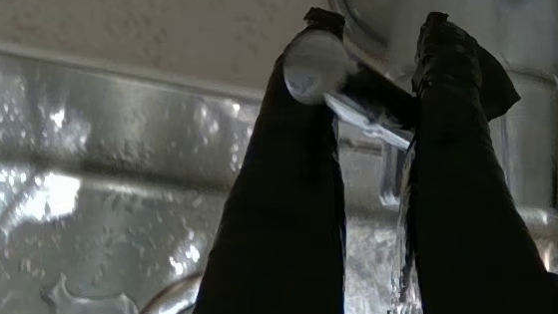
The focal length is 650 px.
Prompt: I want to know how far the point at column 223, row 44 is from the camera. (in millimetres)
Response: about 213 millimeters

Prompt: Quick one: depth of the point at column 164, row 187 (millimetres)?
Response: about 395 millimeters

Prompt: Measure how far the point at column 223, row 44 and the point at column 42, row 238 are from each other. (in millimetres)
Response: about 220 millimeters

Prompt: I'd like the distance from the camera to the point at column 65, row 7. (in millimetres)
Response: about 201 millimeters

